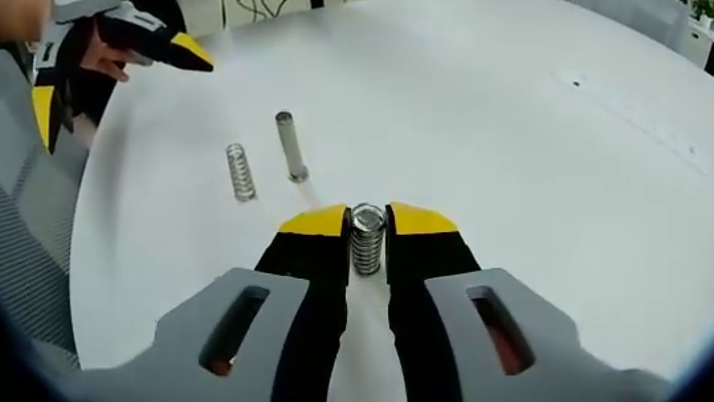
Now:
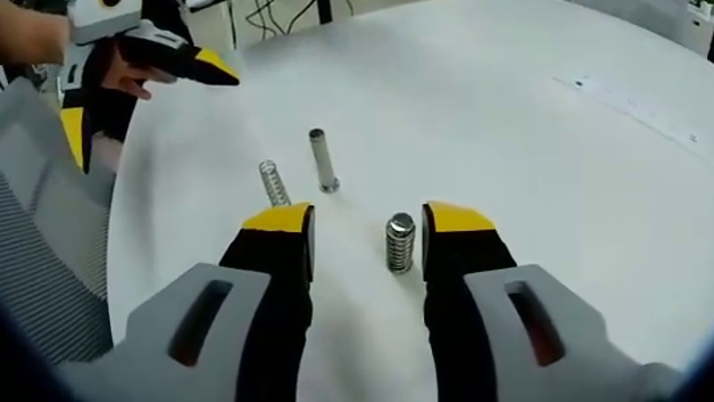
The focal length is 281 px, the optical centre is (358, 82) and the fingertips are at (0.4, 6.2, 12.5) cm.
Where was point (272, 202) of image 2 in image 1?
[235, 189]
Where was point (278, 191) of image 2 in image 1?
[244, 177]
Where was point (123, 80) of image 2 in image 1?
[103, 61]
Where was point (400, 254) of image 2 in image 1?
[368, 255]
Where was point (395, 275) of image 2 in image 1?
[363, 276]
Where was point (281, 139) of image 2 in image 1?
[253, 122]
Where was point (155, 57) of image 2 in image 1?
[133, 39]
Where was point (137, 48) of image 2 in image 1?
[115, 29]
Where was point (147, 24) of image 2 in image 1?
[127, 5]
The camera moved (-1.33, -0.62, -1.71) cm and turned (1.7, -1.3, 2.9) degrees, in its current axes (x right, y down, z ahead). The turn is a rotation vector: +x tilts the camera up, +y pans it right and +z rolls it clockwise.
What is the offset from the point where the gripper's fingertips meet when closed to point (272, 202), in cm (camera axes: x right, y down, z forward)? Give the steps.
In image 1: (235, 189)
Lens distortion: too large to triangulate
Estimated depth ~ 20.3 cm
Right of the camera ~ -6.8 cm
Down from the camera ~ 9.5 cm
From the fingertips = (right, down, depth) - fingertips = (-6.8, 9.5, 20.3) - (0.4, 6.2, 12.5) = (-7.2, 3.3, 7.8) cm
Would the fingertips close on that exact spot? no
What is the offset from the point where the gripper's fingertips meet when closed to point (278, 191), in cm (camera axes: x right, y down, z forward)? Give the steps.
In image 1: (244, 177)
Lens distortion: too large to triangulate
Estimated depth ~ 20.9 cm
Right of the camera ~ -6.4 cm
Down from the camera ~ 8.8 cm
From the fingertips = (right, down, depth) - fingertips = (-6.4, 8.8, 20.9) - (0.4, 6.2, 12.5) = (-6.8, 2.6, 8.4) cm
Would the fingertips close on that exact spot? no
